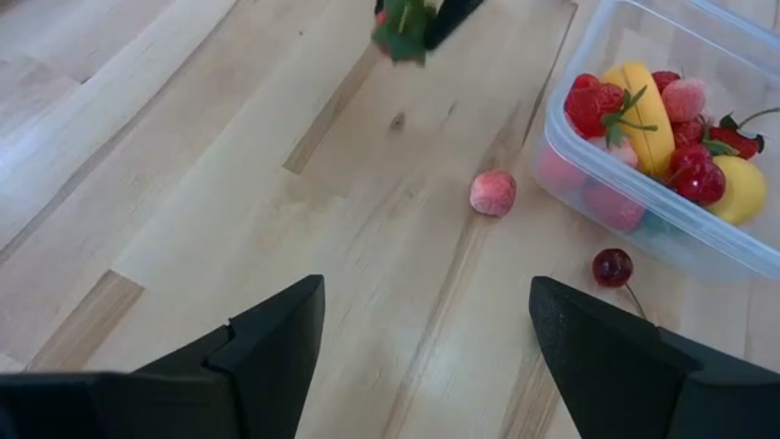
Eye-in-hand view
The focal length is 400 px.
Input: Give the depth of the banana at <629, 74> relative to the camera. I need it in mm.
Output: Around 263 millimeters
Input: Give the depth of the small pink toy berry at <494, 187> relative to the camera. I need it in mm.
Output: Around 233 millimeters
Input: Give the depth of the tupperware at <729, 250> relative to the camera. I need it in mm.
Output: Around 196 millimeters
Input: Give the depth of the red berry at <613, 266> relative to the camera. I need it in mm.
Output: Around 230 millimeters
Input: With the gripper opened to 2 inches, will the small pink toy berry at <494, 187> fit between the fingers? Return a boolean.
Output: True
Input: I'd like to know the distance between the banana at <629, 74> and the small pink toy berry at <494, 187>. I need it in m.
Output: Around 0.130 meters
